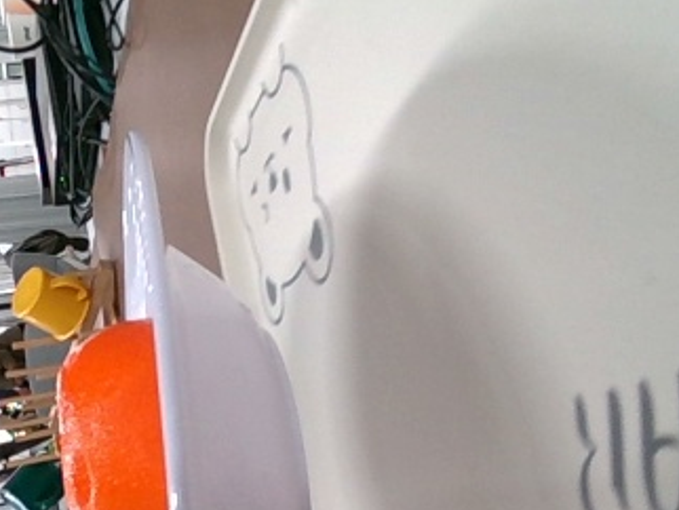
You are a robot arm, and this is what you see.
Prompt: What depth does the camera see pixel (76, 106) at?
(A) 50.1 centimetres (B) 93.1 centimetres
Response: (B)

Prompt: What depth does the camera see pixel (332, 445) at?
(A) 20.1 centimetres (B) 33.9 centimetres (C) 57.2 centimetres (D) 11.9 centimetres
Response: (B)

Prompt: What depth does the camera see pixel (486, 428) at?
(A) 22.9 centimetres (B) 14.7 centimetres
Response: (A)

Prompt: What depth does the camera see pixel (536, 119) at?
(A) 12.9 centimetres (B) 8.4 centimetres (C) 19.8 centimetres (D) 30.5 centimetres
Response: (C)

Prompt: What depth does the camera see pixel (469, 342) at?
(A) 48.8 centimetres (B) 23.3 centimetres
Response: (B)

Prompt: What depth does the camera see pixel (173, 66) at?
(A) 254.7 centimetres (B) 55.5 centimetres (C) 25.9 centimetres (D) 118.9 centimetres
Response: (B)

